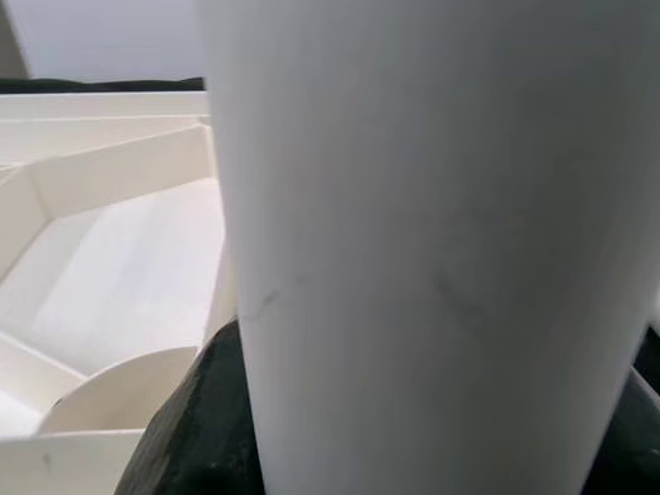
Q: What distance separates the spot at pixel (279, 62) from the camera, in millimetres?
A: 46mm
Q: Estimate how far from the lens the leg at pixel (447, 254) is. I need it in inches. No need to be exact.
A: 2in
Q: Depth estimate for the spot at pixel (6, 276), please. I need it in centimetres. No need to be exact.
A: 26cm
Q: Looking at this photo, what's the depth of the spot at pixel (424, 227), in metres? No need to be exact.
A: 0.05m
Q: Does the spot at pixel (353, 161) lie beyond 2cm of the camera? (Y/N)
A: Y
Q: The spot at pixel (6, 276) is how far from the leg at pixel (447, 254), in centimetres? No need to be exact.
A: 27cm
